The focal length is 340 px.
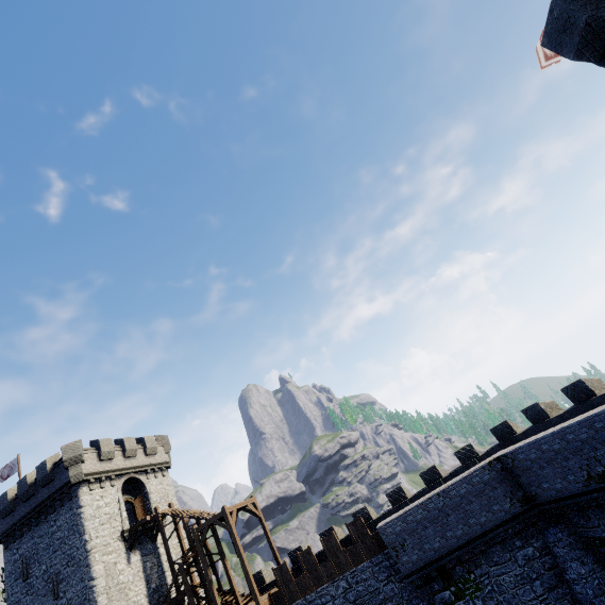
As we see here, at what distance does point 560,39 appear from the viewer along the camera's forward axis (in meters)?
10.5

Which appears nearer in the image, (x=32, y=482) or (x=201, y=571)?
(x=201, y=571)

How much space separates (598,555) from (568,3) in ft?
73.1

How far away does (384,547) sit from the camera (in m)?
20.5

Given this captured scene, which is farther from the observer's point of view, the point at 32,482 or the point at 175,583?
the point at 32,482

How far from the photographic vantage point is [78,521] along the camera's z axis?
25.3 meters

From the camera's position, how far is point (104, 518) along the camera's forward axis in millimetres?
26372

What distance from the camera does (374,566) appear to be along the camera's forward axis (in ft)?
66.8

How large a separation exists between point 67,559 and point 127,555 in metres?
4.11

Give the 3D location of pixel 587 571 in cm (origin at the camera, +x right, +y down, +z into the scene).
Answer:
(1300, 1235, 1620)

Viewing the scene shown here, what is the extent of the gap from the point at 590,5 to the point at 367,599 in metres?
27.7

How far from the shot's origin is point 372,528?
2403 cm

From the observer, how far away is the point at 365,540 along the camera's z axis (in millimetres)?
20918

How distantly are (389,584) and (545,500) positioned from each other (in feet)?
32.4

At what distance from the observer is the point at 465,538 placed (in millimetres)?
18796

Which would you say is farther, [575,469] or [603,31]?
[575,469]

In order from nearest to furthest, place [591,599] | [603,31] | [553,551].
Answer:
1. [603,31]
2. [591,599]
3. [553,551]

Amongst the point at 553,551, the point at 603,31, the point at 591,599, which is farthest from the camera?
the point at 553,551

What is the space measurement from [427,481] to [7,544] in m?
34.4

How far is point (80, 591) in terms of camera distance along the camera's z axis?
76.7 ft

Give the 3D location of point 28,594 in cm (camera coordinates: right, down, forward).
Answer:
(-2112, 2240, 2503)

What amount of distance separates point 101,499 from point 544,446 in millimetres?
31364

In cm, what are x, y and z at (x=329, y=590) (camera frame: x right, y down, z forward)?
(153, 1764, 2086)
